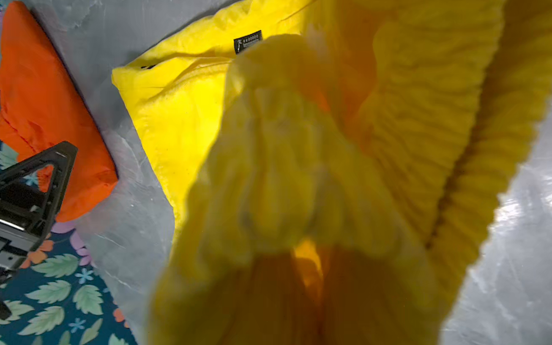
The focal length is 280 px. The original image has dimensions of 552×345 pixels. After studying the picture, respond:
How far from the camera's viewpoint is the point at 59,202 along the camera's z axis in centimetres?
34.6

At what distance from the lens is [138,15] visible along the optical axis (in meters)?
0.389

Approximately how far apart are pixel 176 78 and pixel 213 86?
66 millimetres

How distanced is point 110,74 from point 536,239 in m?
0.553

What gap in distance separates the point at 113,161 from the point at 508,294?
58.6 centimetres

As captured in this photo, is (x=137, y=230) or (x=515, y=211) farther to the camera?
(x=137, y=230)

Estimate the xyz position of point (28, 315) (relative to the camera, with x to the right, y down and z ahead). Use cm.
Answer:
(-52.0, 28.8, 76.3)

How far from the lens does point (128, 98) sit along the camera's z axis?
42.4 cm

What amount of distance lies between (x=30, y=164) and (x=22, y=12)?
0.341m

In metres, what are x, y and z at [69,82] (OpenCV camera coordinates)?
(-0.328, -0.141, 0.544)

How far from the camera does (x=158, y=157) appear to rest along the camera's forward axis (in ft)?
1.409

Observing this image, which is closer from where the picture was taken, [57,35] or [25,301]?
[57,35]

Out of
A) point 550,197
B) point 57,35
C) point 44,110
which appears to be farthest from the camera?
point 44,110

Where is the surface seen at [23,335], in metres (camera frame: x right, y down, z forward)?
(-0.519, 0.321, 0.750)

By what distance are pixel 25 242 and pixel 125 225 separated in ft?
0.987

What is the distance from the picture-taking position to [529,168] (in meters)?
0.172

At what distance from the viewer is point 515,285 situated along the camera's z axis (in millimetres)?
202

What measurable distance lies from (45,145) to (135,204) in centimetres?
22.9

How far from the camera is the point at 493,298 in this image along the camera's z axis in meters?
0.217

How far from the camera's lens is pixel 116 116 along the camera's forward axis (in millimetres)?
502

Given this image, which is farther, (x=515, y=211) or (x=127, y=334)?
(x=127, y=334)

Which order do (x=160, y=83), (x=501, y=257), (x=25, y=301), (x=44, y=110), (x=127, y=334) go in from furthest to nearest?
(x=127, y=334) → (x=25, y=301) → (x=44, y=110) → (x=160, y=83) → (x=501, y=257)

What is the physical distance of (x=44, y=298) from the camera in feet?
2.573
